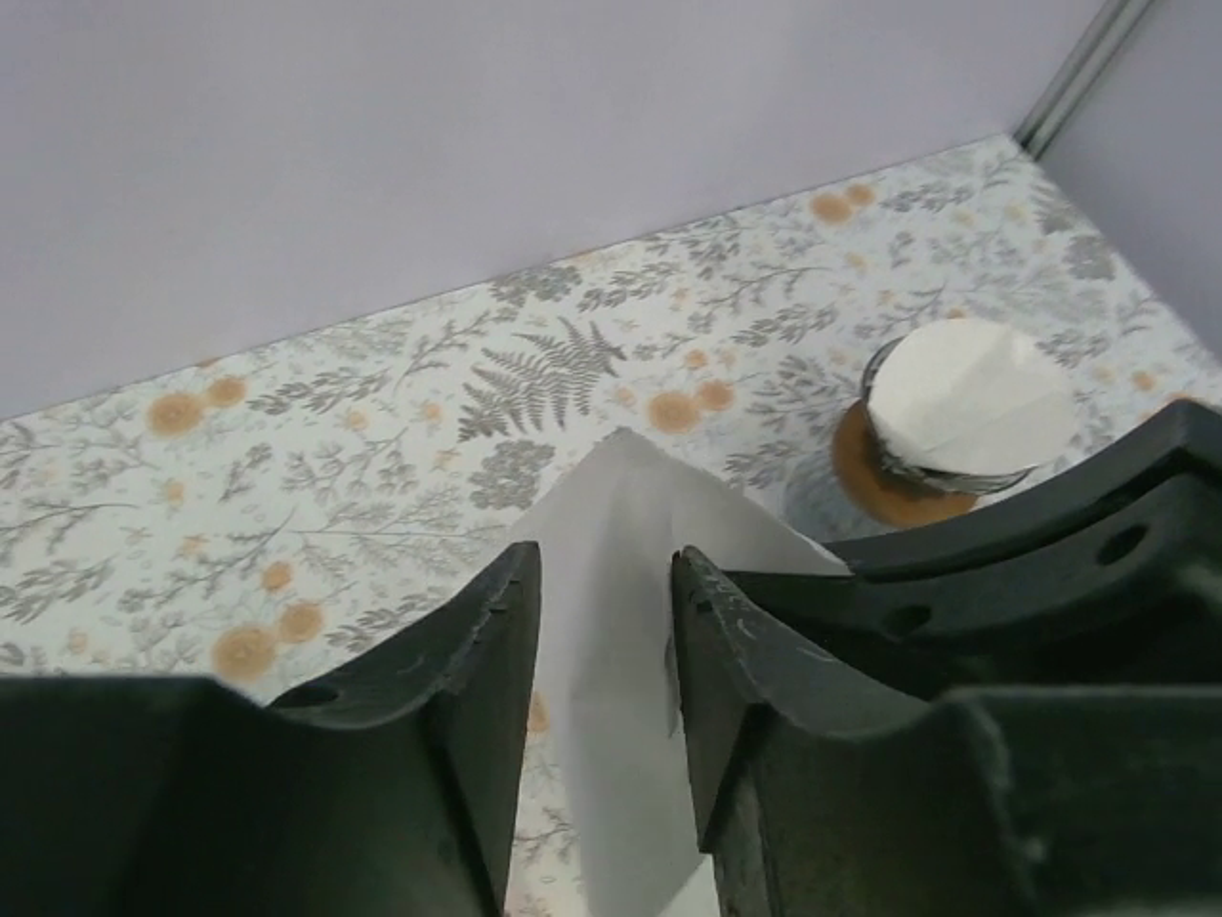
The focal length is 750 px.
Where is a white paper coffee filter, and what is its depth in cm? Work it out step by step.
Pixel: (969, 400)
Edges: (869, 397), (1072, 397)
Size in pixels = 1072 - 869 = 203 px
Real size ≈ 11.6 cm
Depth = focal length · real size / size in pixels = 750 · 11.6 / 203 = 42.9 cm
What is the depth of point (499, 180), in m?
0.56
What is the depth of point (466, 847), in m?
0.09
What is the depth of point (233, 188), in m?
0.47
